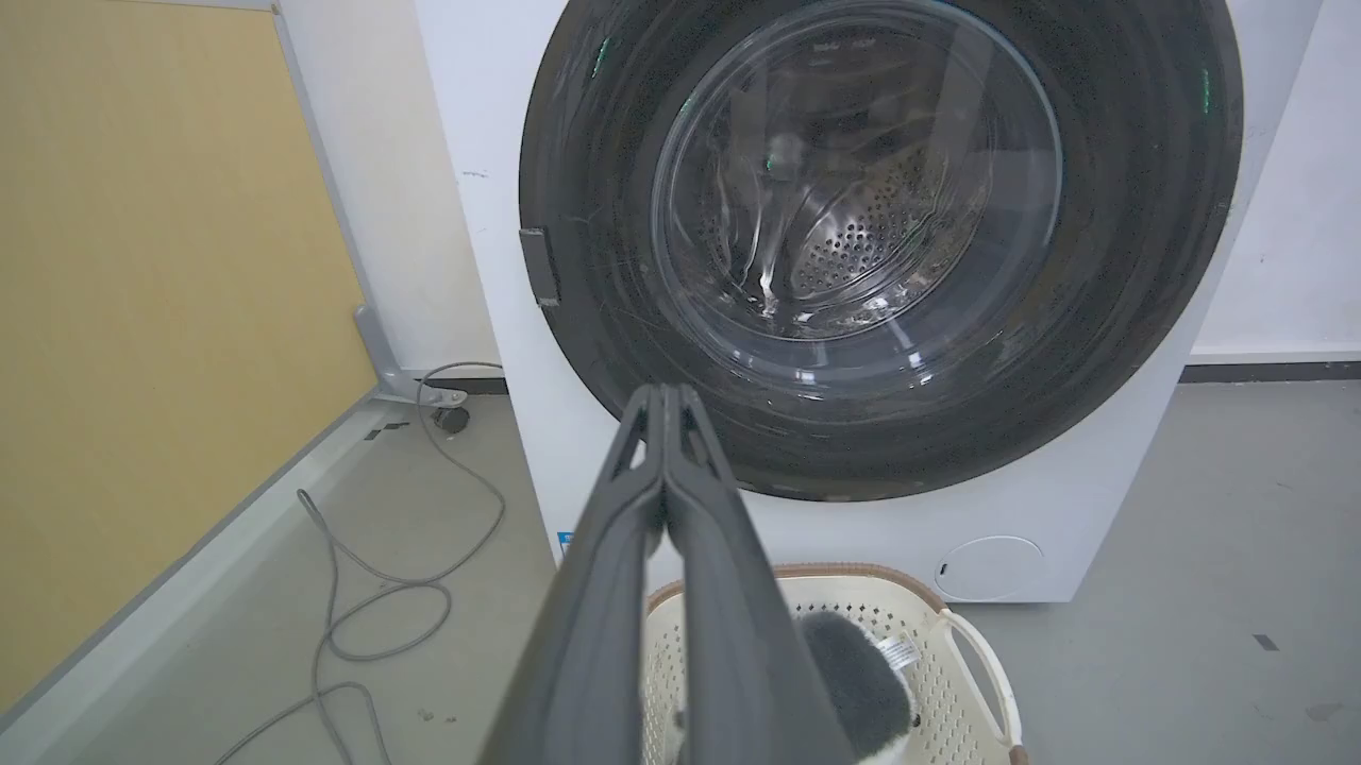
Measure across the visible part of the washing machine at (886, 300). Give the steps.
Actual size ≈ 60.0 cm
Edge pixels: (487, 300), (1209, 300)
Size in pixels = 1209 − 487 = 722 px
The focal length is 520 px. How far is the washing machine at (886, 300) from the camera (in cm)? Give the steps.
Depth = focal length × actual size ÷ size in pixels = 520 × 60.0 ÷ 722 = 43.2 cm
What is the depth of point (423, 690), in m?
0.607
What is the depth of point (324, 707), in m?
0.596
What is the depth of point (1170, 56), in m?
0.298
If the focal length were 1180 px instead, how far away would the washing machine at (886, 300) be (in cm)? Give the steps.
Depth = focal length × actual size ÷ size in pixels = 1180 × 60.0 ÷ 722 = 98.1 cm
